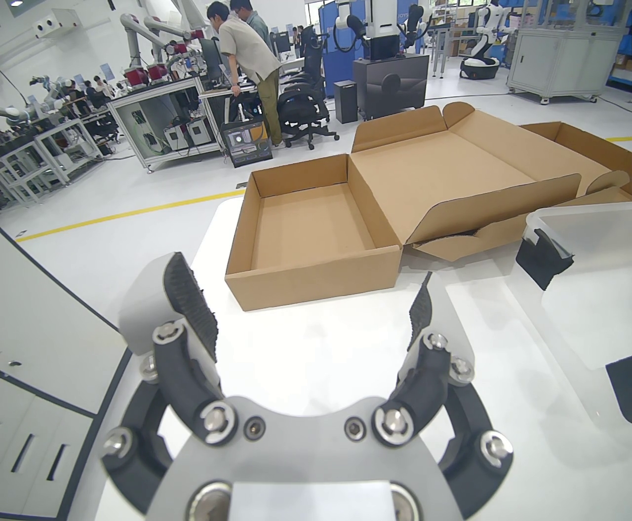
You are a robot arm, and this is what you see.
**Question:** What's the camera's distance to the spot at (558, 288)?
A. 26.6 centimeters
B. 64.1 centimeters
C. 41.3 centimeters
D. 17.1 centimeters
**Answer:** A.

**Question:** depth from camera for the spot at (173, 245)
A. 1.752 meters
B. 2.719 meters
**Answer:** A.

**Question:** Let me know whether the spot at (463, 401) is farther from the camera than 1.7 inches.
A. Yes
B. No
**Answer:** A.

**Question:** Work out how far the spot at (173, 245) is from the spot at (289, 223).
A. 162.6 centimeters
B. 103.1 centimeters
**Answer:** A.

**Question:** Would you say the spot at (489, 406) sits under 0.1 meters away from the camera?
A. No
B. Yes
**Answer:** A.

